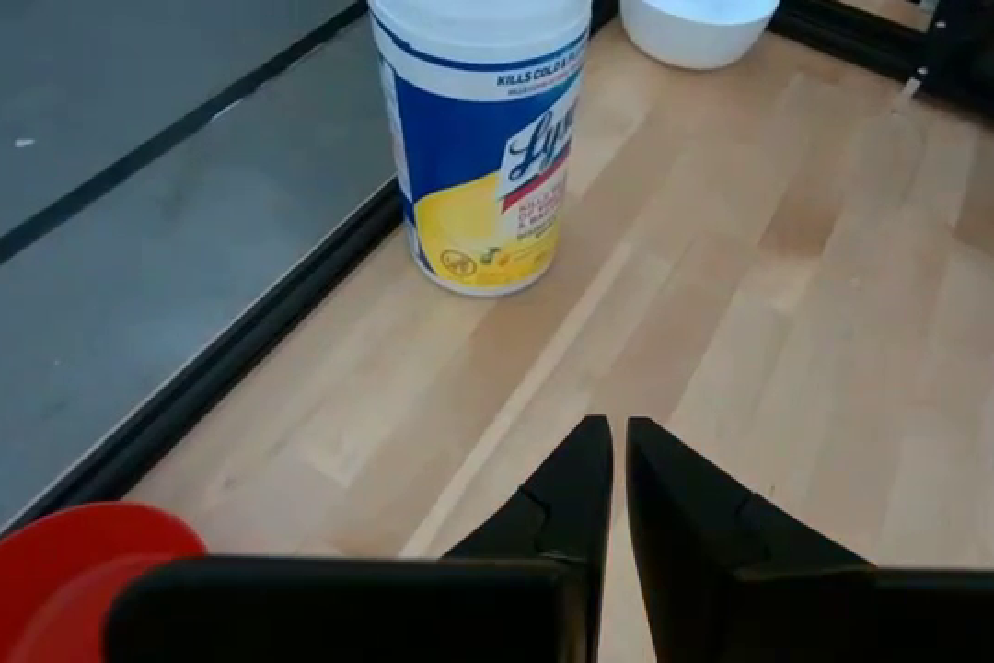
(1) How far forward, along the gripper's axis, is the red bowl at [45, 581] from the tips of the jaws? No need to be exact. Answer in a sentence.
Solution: Counting only the direction the gripper points, the red bowl is ahead of the jaw tips by 13 cm.
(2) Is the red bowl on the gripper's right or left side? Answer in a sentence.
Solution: To center on the red bowl, the arm must translate left.
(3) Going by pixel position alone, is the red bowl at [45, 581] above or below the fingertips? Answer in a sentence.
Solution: In the image, the red bowl at [45, 581] is below the fingertips.
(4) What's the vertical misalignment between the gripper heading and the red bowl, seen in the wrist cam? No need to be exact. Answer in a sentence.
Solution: Looking through the wrist camera, the vertical separation between the gripper's forward line and the red bowl is 15 cm down.
